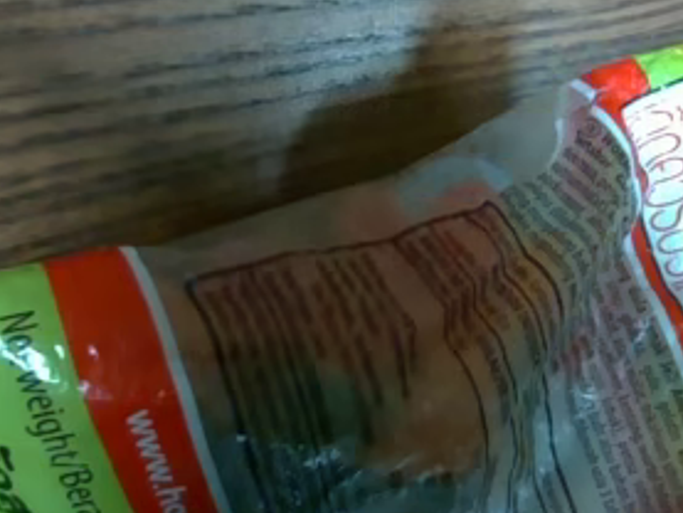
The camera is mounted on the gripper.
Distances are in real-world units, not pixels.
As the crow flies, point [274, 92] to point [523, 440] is 5.6 cm.
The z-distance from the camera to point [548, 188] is 10.8 cm.
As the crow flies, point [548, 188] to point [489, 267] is 1.4 cm.
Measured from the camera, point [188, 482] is 8.8 cm away.
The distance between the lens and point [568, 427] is 9.9 cm.
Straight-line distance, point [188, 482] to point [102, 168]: 3.8 cm.
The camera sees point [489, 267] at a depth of 10.4 cm.
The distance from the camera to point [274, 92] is 10.9 cm.
